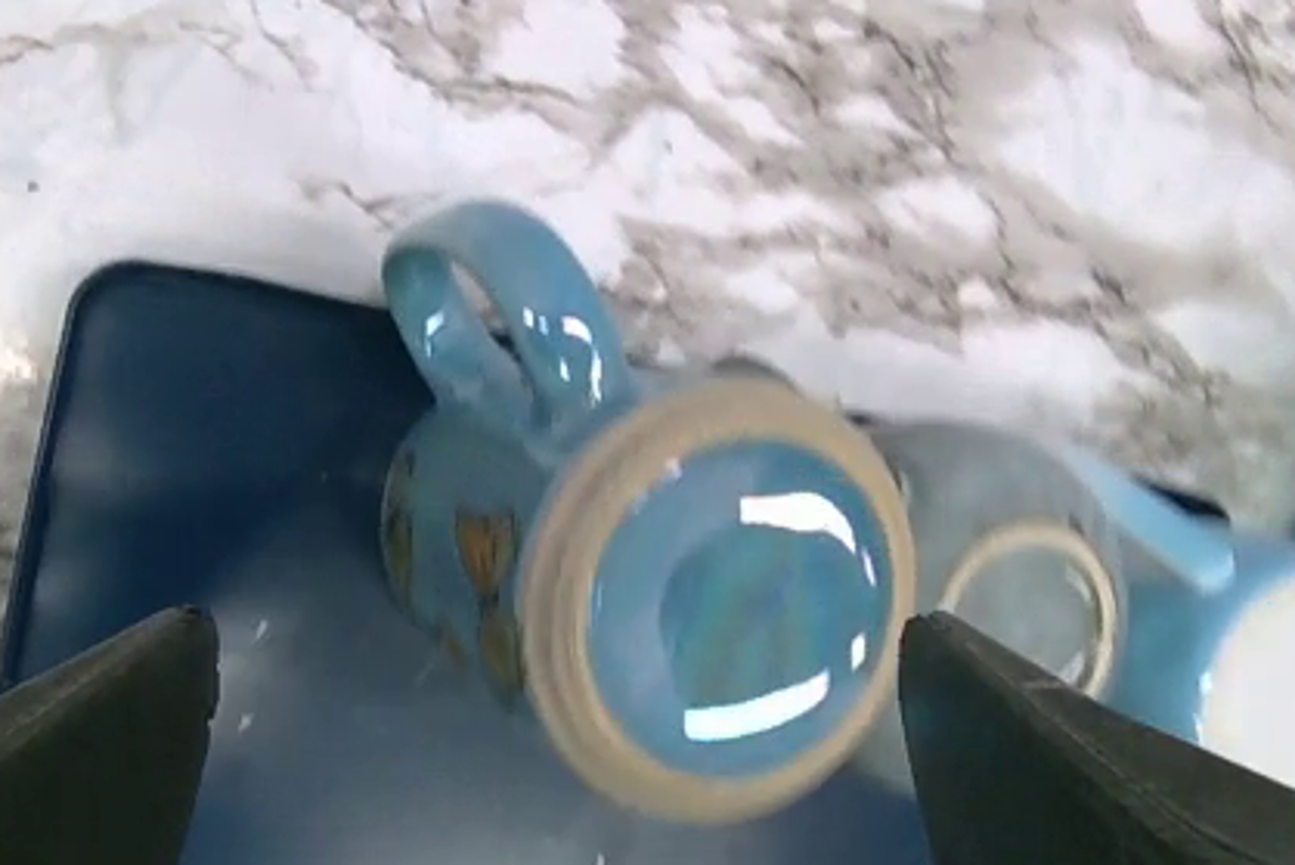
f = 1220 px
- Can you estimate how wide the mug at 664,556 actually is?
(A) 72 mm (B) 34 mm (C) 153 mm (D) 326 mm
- (A)
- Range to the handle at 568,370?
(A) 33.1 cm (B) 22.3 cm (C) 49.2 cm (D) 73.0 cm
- (B)
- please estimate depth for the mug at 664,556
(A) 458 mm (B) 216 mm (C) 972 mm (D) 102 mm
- (B)
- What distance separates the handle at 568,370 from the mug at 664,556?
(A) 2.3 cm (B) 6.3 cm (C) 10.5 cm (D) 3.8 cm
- (D)
